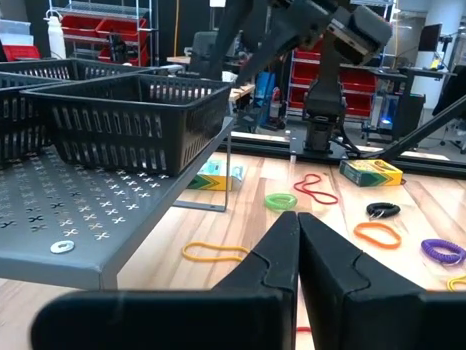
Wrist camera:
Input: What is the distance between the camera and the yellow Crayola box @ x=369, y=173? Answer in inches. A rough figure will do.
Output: 24 inches from the camera.
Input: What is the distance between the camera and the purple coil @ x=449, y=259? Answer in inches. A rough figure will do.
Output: 16 inches from the camera.
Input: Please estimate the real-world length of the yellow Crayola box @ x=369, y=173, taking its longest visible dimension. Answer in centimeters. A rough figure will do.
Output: I'd say 11 centimeters.
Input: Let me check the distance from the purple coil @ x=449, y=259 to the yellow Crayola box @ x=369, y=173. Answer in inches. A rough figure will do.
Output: My estimate is 9 inches.
